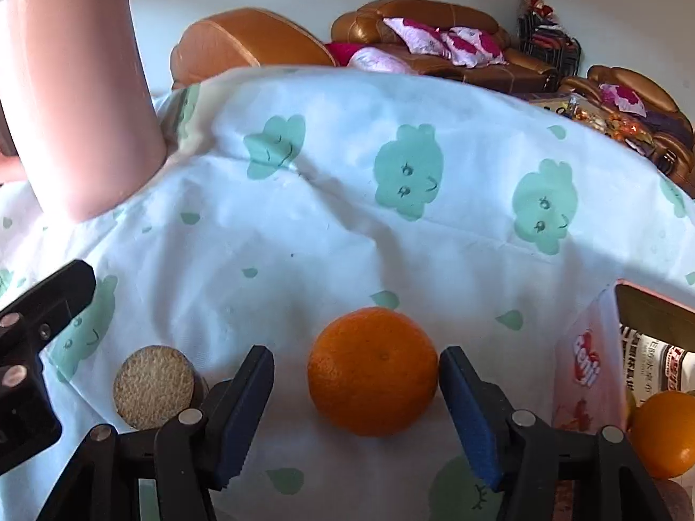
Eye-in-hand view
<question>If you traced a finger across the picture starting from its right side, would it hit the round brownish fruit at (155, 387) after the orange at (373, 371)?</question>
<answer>Yes.</answer>
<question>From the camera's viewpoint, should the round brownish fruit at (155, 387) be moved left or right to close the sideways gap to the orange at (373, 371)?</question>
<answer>Right.</answer>
